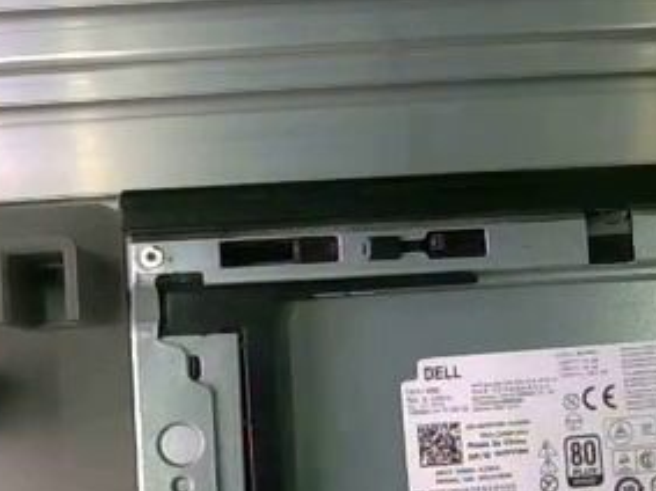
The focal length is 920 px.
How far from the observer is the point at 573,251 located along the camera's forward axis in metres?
0.211

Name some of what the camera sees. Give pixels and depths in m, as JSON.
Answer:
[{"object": "power supply", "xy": [339, 482], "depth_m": 0.211}]

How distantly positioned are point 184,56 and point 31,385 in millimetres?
148

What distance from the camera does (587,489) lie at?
21.3 centimetres

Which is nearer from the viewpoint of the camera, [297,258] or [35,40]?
[297,258]

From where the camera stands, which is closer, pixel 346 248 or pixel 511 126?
pixel 346 248

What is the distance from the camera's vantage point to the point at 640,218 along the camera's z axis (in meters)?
0.212

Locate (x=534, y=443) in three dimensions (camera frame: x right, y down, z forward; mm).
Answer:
(49, 47, 214)

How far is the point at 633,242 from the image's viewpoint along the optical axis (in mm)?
212

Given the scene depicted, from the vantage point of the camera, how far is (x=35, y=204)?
0.380 metres

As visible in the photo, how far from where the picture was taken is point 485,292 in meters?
0.218

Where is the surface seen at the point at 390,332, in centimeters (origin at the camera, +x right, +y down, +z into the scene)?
(1.5, 2.1, 21.6)

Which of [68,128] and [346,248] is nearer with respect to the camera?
[346,248]

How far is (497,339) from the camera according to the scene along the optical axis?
217 millimetres

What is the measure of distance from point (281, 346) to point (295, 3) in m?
0.223

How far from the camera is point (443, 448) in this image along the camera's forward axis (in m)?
0.213

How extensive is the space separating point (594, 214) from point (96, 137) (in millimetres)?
235

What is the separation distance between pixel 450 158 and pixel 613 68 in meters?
0.080
